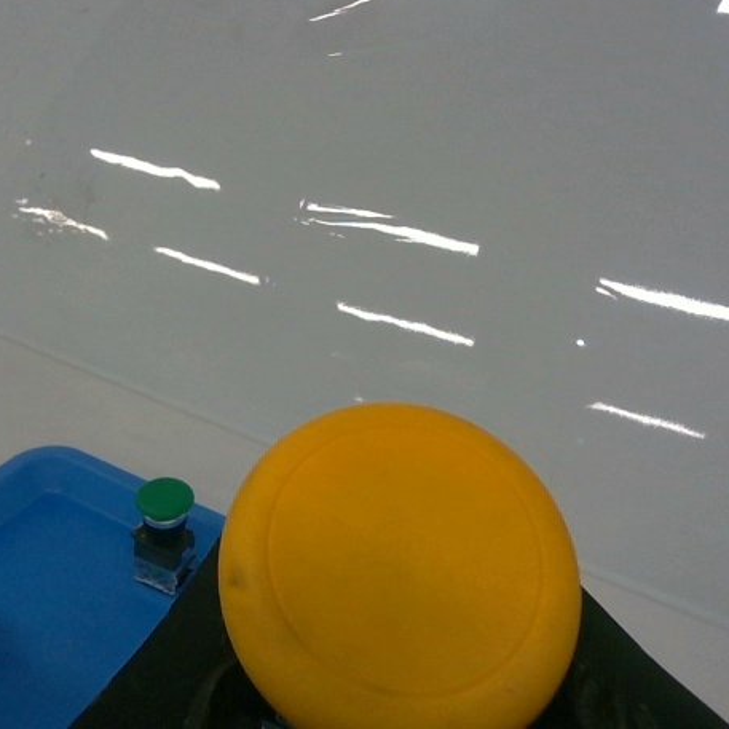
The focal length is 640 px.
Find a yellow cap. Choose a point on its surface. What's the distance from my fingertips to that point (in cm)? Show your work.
Where the fingertips would meet: at (365, 499), depth: about 10.1 cm
Yellow cap: at (401, 578), depth: about 6.2 cm
Forward = object depth - fingertip depth = 6.2 - 10.1 = -3.9 cm
Right of the fingertips: about 0.0 cm
Down from the fingertips: about -0.1 cm
Straight-line distance = sqrt(forward^2 + right^2 + down^2) = sqrt((-3.9)^2 + 0.0^2 + (-0.1)^2) = 3.9 cm
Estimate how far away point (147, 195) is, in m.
0.680
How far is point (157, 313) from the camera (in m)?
0.673
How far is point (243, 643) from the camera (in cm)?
6.4
